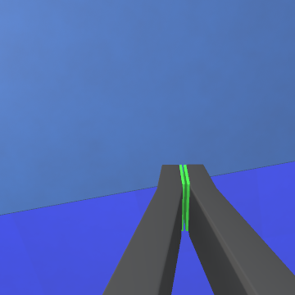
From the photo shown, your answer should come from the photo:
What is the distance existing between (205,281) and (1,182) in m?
1.34

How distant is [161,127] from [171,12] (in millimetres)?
139

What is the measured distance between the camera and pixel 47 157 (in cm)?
44.9

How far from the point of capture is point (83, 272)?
155.4 centimetres

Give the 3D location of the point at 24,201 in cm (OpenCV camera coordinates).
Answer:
(-17.1, 7.6, 47.4)

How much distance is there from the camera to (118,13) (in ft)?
1.26

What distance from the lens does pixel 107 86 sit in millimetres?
414

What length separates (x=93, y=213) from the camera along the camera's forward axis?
1.44 metres

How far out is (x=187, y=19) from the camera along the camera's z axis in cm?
38.4

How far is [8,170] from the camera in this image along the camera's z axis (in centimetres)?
45.7

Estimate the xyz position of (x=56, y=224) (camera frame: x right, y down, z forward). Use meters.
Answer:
(-0.392, 0.332, 1.461)

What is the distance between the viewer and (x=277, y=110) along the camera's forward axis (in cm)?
42.1

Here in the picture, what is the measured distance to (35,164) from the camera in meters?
0.45

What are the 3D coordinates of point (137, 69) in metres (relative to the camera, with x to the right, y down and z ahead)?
(-0.012, -0.096, 0.406)
